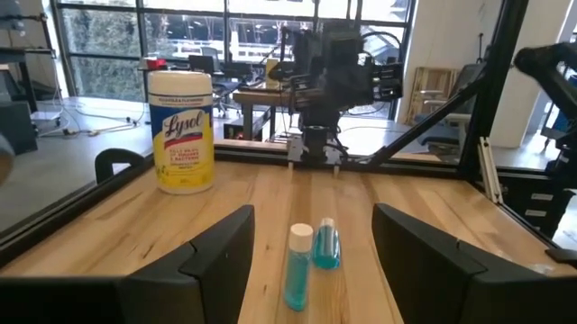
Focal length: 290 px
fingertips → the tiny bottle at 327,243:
0.293 metres
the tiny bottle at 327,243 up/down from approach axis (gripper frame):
down 0.175 metres
